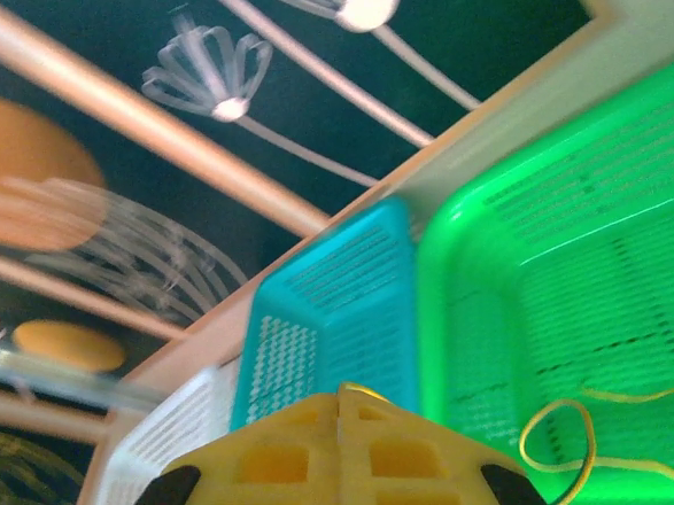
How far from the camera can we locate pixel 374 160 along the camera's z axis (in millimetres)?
458

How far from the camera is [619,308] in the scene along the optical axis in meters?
0.35

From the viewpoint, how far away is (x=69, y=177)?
0.48 meters

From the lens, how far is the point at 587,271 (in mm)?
379

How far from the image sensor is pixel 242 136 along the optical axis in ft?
1.43

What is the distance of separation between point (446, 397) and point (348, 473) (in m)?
0.29

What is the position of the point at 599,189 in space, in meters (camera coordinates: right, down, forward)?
(0.209, -0.050, 0.362)

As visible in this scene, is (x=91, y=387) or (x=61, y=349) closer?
(x=61, y=349)

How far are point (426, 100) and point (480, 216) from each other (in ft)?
0.38

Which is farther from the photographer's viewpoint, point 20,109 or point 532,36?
point 20,109

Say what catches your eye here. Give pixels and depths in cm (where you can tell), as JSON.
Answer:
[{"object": "thin yellow cable", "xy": [359, 388]}, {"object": "green basket", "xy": [580, 267], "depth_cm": 38.4}]

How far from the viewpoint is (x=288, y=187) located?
487 mm

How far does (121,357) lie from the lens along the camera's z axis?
79.9cm

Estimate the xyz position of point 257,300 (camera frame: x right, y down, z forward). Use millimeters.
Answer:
(-103, 62, 589)

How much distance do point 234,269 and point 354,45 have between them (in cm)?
33.5

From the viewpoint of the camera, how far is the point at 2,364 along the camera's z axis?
762 mm

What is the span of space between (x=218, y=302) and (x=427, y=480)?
63.0 cm

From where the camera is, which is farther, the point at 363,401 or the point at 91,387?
the point at 91,387
